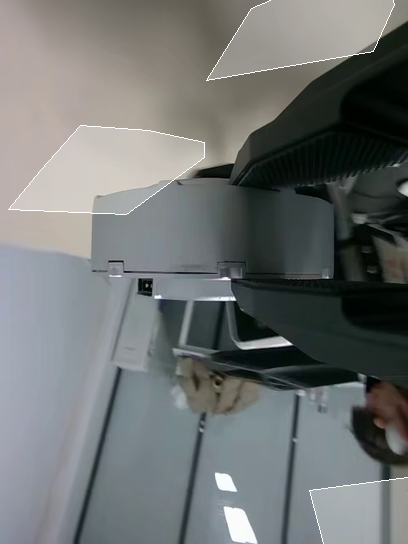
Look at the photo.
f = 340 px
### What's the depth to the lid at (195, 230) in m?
0.088m

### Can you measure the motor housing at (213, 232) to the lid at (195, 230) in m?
0.004m

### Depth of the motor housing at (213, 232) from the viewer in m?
0.087m

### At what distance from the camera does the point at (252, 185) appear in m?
0.087m

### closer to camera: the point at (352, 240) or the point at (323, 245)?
The point at (323, 245)

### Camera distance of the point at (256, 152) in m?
0.075m

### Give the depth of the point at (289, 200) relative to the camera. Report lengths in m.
0.094m

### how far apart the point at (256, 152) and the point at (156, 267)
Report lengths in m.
0.039m

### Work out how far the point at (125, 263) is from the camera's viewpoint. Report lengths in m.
0.098m

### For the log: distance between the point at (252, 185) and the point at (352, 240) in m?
0.065m

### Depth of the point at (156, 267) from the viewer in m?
0.092m

